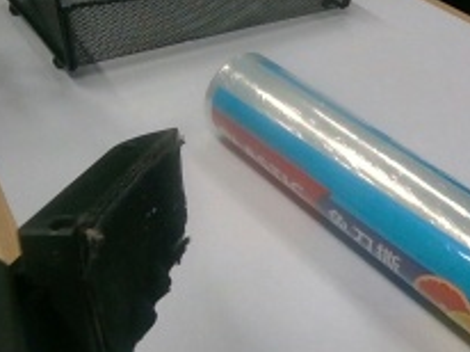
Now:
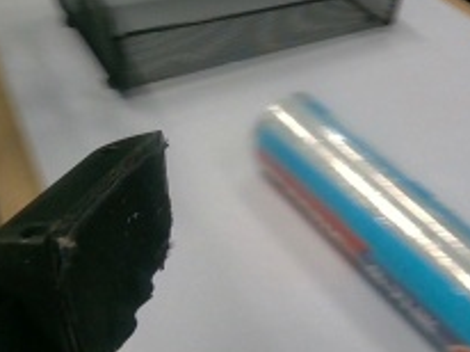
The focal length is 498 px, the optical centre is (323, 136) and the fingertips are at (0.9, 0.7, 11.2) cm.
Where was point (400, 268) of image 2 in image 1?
[364, 210]
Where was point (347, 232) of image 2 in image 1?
[307, 180]
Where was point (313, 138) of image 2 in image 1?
[269, 93]
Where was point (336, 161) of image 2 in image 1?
[294, 113]
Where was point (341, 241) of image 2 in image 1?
[300, 190]
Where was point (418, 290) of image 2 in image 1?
[384, 229]
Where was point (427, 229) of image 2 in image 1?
[394, 172]
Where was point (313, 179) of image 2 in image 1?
[271, 133]
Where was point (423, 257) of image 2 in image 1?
[389, 197]
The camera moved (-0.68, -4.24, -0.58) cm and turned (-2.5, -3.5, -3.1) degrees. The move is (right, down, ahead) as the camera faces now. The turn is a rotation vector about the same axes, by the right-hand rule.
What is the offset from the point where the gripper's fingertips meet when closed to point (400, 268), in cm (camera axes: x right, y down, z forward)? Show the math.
Same point in image 1: (364, 210)
Lens distortion: small
Without the rotation = (364, 210) rotated by (2.5, 3.5, 3.1) degrees = (391, 191)
Shift in y = 191 - 268 = -77 px
Pixels from centre = 191 - 136 = 55 px
Depth = (focal length * move down - pixels from centre * move ahead) / shift = (498 * (-4.24) - 55 * (-0.58)) / (-77) = (-2111.52 - (-31.9)) / (-77) = -2079.62 / (-77) = 27.0 cm
Right of the camera = (x - centre x) * depth / focal length = (400 - 323) * 27.0 / 498 = 4.2 cm
Down from the camera = (y - centre y) * depth / focal length = (268 - 136) * 27.0 / 498 = 7.2 cm
Offset = (right, down, depth) - fingertips = (4.2, 7.2, 27.0) - (0.9, 0.7, 11.2) = (3.3, 6.5, 15.8) cm
Between the fingers? no
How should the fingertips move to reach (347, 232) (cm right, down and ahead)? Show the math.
Same point in image 1: (307, 180)
Lens distortion: small
Without the rotation = (307, 180) rotated by (2.5, 3.5, 3.1) degrees = (336, 158)
Shift in y = 158 - 232 = -74 px
Pixels from centre = 158 - 136 = 22 px
Depth = (focal length * move down - pixels from centre * move ahead) / shift = (498 * (-4.24) - 22 * (-0.58)) / (-74) = (-2111.52 - (-12.76)) / (-74) = -2098.76 / (-74) = 28.4 cm
Right of the camera = (x - centre x) * depth / focal length = (347 - 323) * 28.4 / 498 = 1.4 cm
Down from the camera = (y - centre y) * depth / focal length = (232 - 136) * 28.4 / 498 = 5.5 cm
Offset = (right, down, depth) - fingertips = (1.4, 5.5, 28.4) - (0.9, 0.7, 11.2) = (0.5, 4.8, 17.2) cm
Between the fingers? no
